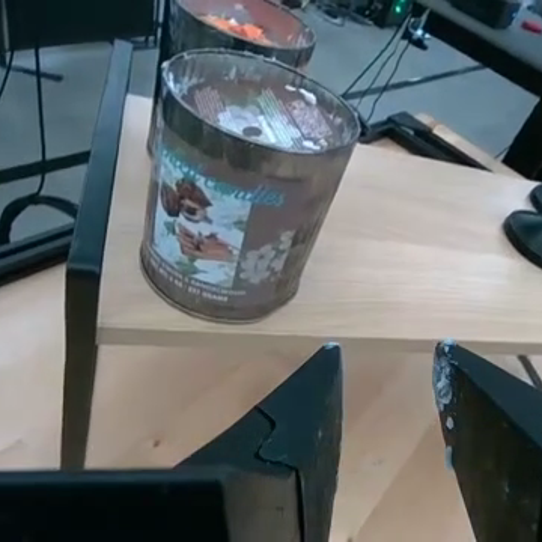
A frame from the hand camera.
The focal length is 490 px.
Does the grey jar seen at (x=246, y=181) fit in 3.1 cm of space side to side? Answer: no
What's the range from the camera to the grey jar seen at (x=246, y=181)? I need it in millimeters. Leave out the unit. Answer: 165
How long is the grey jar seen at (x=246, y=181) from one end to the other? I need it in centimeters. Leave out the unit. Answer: 11.5
